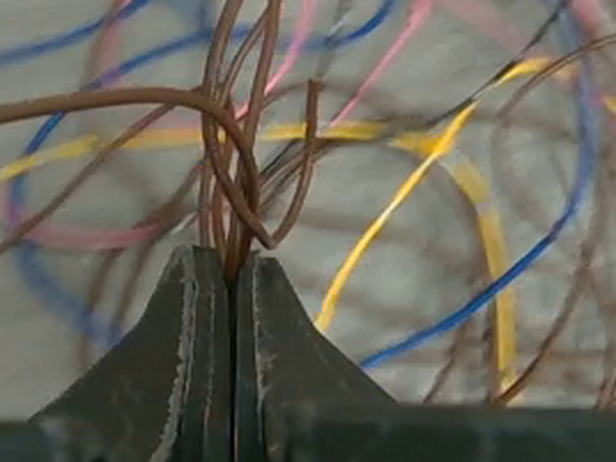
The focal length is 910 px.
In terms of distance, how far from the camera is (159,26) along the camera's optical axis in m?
0.209

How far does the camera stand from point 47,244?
199 millimetres

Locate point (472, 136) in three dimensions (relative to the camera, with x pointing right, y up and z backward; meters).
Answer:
(0.040, 0.023, -0.223)

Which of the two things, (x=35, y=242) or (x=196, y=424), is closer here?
(x=196, y=424)

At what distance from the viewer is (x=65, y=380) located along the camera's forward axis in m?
0.198

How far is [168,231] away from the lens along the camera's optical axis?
205 millimetres

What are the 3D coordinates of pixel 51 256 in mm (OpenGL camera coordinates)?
(-57, -6, -199)

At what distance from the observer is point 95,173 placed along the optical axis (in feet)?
0.665

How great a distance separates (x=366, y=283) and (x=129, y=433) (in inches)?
5.56

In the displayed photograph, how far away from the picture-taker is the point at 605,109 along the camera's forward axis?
0.232 m

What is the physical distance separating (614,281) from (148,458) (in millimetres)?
183

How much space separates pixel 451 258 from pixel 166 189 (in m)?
0.070

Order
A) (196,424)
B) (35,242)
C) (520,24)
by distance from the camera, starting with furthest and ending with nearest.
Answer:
(520,24) → (35,242) → (196,424)

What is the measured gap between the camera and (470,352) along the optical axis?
218 mm

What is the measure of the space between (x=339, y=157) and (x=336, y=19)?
34 mm

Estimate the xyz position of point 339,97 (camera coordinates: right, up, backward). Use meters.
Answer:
(0.007, 0.032, -0.217)

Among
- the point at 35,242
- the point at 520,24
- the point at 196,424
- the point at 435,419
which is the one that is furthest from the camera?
the point at 520,24

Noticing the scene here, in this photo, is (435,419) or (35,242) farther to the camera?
(35,242)

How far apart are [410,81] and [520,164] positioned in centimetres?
3.4

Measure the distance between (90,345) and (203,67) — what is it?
69 mm

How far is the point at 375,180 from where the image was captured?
0.217 m

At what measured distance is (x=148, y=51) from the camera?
208 millimetres

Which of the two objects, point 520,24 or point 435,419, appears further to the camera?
point 520,24
